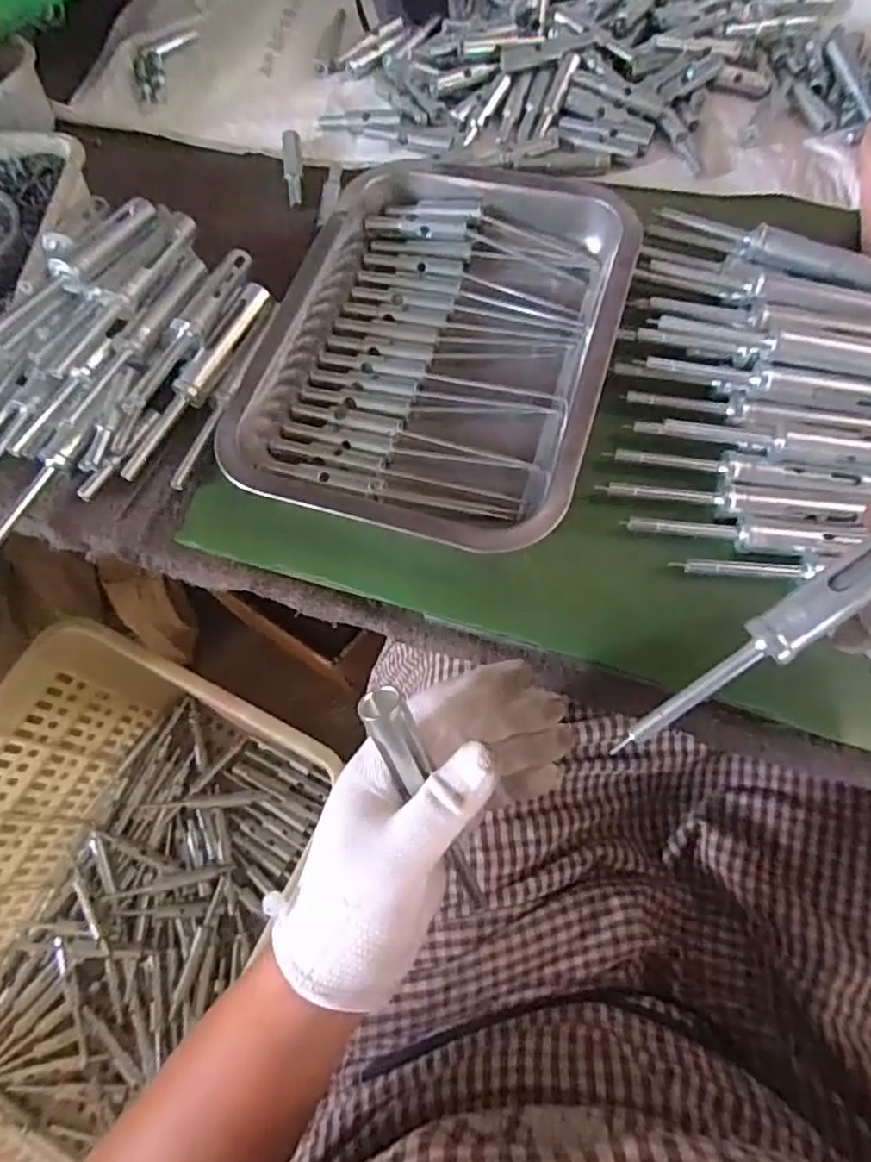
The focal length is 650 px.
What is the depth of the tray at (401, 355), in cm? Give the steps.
Endpoints: (487, 169), (390, 530)
Physical span ≈ 21.7 cm
Apparent span = √((487 - 390)² + (530 - 169)²) = 374 px
Distance = focal length × physical span / apparent span = 650 × 21.7 / 374 = 37.7 cm
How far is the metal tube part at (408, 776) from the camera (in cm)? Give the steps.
Endpoints: (386, 686), (474, 907)
Physical span ≈ 10.1 cm
Apparent span = √((474 - 386)² + (907 - 686)²) = 238 px
Distance = focal length × physical span / apparent span = 650 × 10.1 / 238 = 27.6 cm
